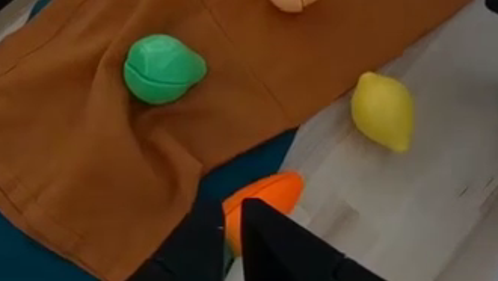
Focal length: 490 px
Reading the image from its left edge, does the green fruit at (163,65) come later than the lemon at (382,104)? No.
A bar sliding in from the left side of the image would reach which one last, the green fruit at (163,65) or the lemon? The lemon.
